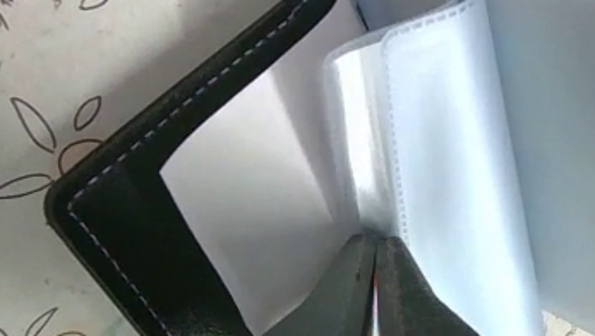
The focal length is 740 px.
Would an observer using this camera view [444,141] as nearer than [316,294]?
No

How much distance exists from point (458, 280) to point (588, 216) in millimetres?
30

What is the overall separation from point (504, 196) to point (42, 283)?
93 millimetres

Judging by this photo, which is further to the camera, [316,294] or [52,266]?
[52,266]

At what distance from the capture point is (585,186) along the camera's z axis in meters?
0.144

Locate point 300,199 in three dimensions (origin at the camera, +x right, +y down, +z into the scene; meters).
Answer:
(0.001, 0.006, 0.138)

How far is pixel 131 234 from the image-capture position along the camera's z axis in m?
0.135

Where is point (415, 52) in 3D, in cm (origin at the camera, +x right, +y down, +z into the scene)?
(2.3, -2.2, 13.8)

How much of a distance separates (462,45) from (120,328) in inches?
3.37

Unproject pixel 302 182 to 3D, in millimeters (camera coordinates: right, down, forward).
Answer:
(1, 3, 137)

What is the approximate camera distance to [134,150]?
5.26 inches

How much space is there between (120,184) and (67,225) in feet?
0.036

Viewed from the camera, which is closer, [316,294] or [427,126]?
[316,294]

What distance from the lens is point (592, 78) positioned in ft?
0.430

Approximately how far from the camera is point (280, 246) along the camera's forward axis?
0.141 metres

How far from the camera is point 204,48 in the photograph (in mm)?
146

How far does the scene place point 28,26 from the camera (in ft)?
0.414

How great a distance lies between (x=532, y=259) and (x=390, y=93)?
5.8cm

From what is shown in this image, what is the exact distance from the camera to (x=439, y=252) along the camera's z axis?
151mm

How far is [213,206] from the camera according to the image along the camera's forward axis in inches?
5.33

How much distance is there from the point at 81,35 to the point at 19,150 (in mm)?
22
